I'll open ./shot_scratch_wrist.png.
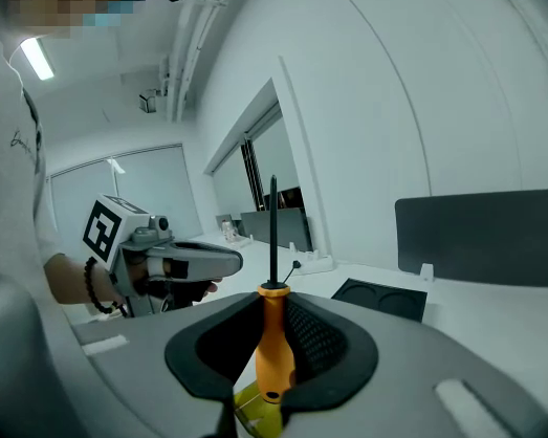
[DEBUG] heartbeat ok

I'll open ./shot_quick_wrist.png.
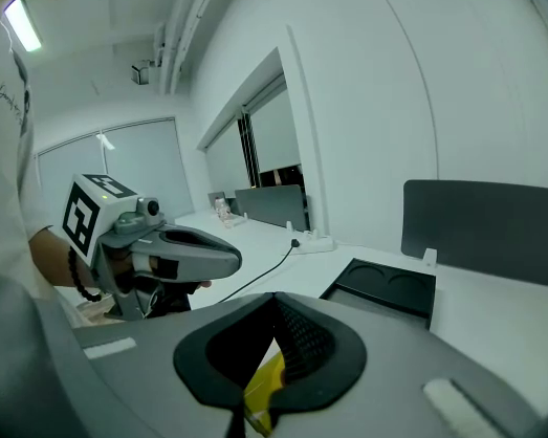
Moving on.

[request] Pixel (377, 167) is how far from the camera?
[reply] The camera is 0.50 m from pixel (377, 167).
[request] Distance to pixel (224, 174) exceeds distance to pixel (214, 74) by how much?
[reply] It's 0.78 m deeper.
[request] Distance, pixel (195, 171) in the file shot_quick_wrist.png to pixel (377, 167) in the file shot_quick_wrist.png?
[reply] 2.58 m or so.
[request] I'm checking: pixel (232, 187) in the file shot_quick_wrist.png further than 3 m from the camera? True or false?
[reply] False.
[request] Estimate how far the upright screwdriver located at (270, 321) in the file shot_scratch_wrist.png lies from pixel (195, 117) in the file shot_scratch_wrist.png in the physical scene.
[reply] Straight line: 3.30 m.
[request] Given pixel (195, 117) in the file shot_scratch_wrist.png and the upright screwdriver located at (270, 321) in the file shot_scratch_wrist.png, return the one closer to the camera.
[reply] It's the upright screwdriver located at (270, 321) in the file shot_scratch_wrist.png.
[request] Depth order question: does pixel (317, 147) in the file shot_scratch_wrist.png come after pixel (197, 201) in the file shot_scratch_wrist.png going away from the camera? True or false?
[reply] False.
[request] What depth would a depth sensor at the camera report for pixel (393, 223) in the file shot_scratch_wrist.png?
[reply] Looks like 0.50 m.
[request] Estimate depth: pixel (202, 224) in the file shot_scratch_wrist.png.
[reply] Roughly 2.54 m.
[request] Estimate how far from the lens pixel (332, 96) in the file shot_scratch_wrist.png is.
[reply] It's roughly 0.54 m from the lens.
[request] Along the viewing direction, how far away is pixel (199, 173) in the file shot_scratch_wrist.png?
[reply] About 2.51 m from the camera.
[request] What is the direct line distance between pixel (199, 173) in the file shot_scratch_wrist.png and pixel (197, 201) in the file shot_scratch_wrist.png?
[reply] About 0.48 m.
